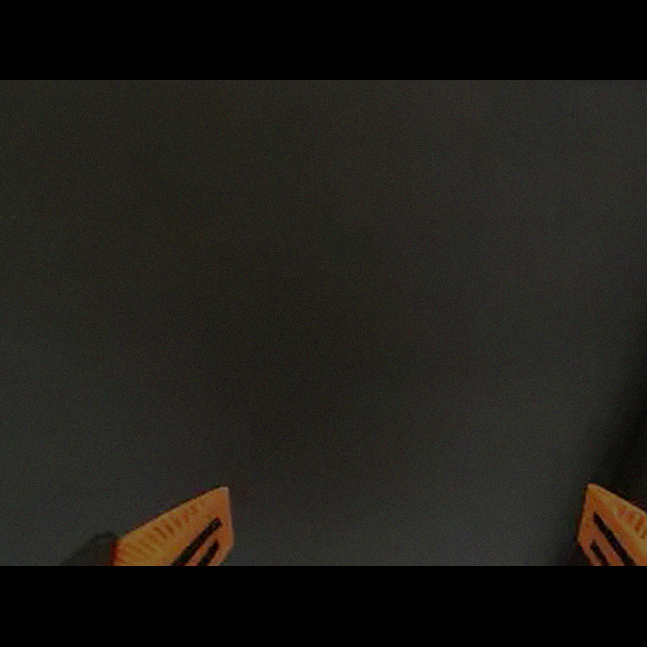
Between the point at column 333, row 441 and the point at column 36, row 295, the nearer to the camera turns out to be the point at column 36, row 295.
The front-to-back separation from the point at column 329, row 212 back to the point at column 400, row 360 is 6.0 centimeters.
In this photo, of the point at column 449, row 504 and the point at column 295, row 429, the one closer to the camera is the point at column 295, row 429.
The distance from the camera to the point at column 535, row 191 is 31.0 centimeters.
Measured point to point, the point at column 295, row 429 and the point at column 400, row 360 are 11.5 centimeters apart.
